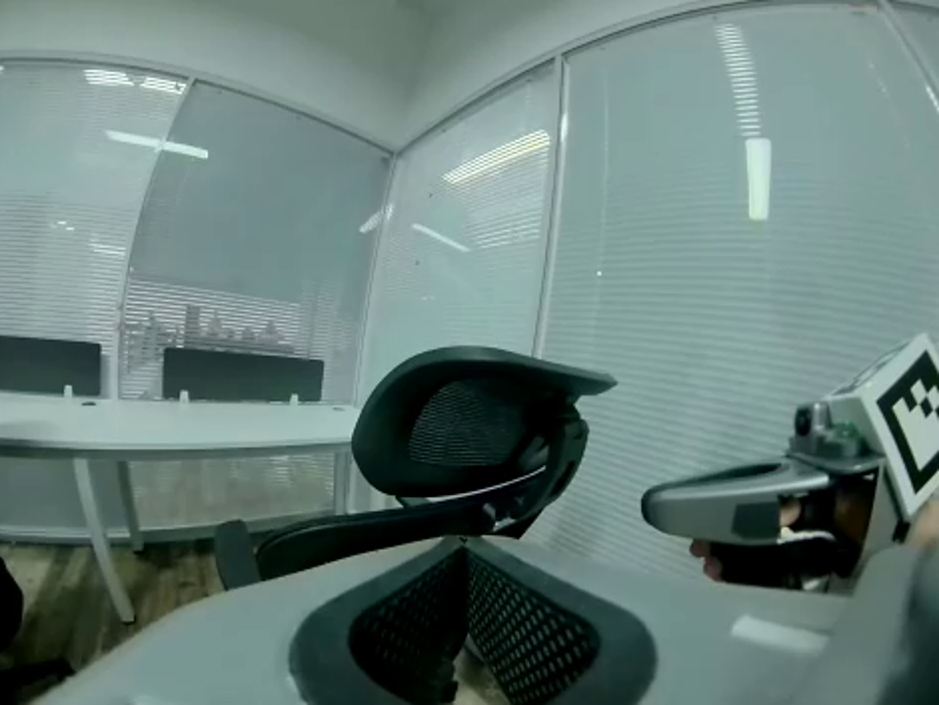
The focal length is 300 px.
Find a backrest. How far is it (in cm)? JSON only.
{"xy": [458, 420], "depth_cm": 28.6}
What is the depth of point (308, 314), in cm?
153.4
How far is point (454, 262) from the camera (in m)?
1.209
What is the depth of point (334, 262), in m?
1.577
